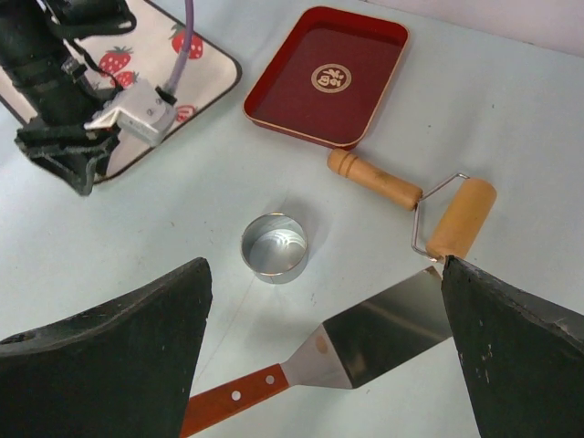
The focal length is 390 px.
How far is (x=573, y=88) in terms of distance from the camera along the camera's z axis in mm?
487

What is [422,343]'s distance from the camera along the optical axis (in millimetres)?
373

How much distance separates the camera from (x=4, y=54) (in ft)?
1.147

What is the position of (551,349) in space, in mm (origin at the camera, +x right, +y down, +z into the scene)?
(54, 27, 76)

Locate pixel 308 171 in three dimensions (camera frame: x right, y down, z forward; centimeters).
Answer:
(2.2, -5.8, 48.0)

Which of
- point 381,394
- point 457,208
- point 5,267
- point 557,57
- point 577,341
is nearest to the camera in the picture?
point 577,341

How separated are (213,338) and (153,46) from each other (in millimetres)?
456

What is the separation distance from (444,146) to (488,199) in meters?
0.104

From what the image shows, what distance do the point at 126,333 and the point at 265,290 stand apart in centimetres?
33.2

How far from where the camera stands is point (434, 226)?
425mm

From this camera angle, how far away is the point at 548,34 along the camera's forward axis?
1.724 feet

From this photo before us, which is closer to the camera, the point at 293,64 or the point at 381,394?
the point at 381,394

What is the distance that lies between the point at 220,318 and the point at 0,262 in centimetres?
27.3

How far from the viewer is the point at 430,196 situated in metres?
0.443

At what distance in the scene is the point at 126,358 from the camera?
91 millimetres

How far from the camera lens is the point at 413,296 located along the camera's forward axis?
1.295ft

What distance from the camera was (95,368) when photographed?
81mm

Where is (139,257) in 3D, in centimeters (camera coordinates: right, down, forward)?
(-17.0, 4.4, 45.6)

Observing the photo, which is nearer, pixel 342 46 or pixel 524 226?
pixel 524 226

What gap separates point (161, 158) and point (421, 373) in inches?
15.62

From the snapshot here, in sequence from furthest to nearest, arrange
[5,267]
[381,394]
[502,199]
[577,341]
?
[5,267] > [502,199] > [381,394] > [577,341]

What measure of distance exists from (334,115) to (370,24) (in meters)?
0.176
